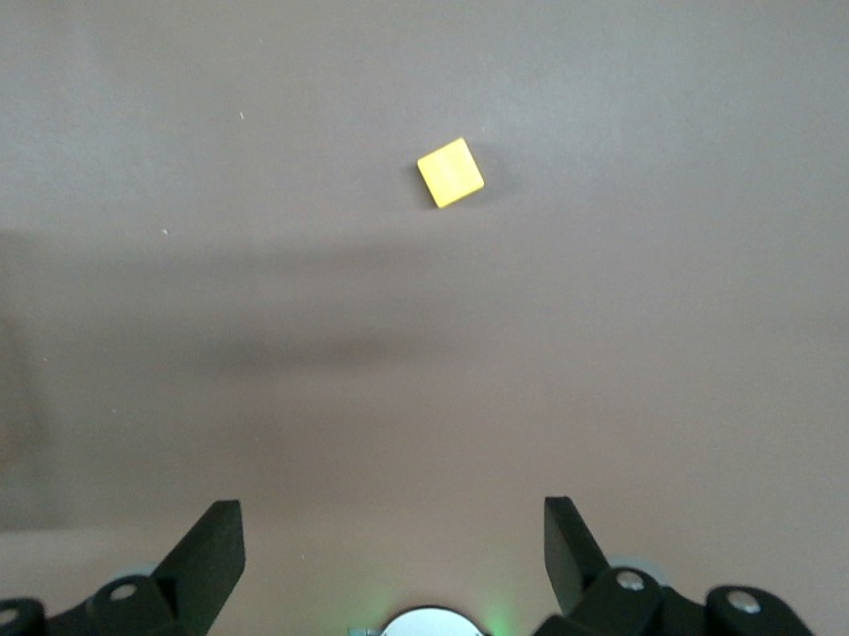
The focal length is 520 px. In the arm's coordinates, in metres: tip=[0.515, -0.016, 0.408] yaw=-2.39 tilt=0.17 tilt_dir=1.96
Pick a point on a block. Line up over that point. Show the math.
Block: at (451, 171)
Where the gripper would land: (436, 273)
Offset right in the image ≈ 0.017 m
Offset up in the image ≈ 0.107 m
Image right, in the arm's axes = (cos(yaw), sin(yaw)) = (cos(-2.39), sin(-2.39)) = (-0.731, -0.683)
Image up, in the arm's axes = (-sin(yaw), cos(yaw)) = (0.683, -0.731)
Move = offset right × image right + offset up × image up = 0.017 × (-0.731, -0.683) + 0.107 × (0.683, -0.731) = (0.061, -0.090) m
Goal = tip + move = (0.515, -0.016) + (0.061, -0.090) = (0.576, -0.106) m
Length of the move = √(0.061² + (-0.090)²) = 0.109 m
Already lined up (within 0.02 m)? 0.109 ≥ 0.02, so no
